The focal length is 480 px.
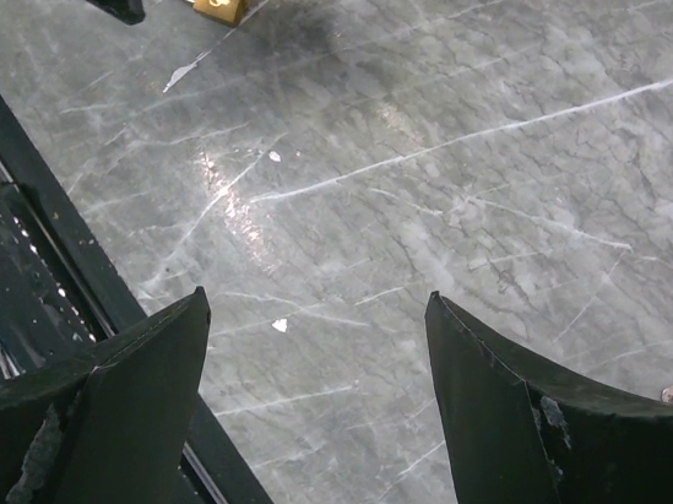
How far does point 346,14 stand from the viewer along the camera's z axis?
0.976ft

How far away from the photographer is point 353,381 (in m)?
0.298

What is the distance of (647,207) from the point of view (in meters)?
0.269

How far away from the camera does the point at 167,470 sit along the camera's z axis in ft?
0.371

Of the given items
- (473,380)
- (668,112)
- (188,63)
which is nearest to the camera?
(473,380)

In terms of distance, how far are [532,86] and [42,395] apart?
28.7 cm

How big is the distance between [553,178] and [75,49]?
32.8 centimetres

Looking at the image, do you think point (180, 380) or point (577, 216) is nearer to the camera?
point (180, 380)

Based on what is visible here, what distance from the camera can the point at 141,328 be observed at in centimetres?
11.1

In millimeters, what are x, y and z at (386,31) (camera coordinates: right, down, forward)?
(31, -136, 293)

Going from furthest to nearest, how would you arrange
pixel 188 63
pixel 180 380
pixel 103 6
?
pixel 188 63
pixel 103 6
pixel 180 380

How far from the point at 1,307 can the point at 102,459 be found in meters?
0.324

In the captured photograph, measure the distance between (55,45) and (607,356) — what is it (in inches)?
16.20

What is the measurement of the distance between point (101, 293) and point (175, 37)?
18.1 cm

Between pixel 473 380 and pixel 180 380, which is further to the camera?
pixel 180 380

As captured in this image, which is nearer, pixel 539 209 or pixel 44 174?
pixel 539 209

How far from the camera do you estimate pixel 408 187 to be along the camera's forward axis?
292mm

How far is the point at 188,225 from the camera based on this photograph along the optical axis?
0.316m

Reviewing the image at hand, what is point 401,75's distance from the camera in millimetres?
292

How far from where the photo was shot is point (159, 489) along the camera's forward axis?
10.8cm

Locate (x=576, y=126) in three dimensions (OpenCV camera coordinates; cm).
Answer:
(13.8, -7.2, 27.5)

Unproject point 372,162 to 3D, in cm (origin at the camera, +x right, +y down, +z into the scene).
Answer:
(2.2, -5.5, 29.5)

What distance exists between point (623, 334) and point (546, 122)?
0.421 feet
